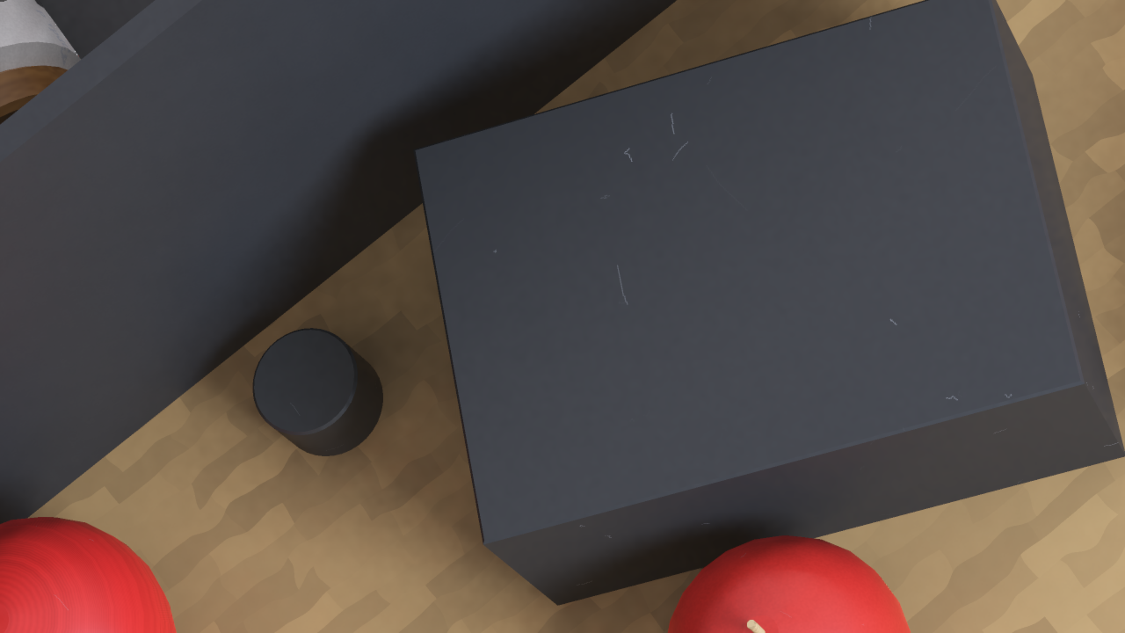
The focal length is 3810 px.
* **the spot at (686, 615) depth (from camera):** 41.0 inches
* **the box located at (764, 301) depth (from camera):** 41.1 inches
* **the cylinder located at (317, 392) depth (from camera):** 44.4 inches
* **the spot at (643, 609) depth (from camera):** 43.5 inches
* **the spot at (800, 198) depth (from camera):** 41.4 inches
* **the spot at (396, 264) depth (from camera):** 45.7 inches
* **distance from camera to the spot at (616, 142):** 42.2 inches
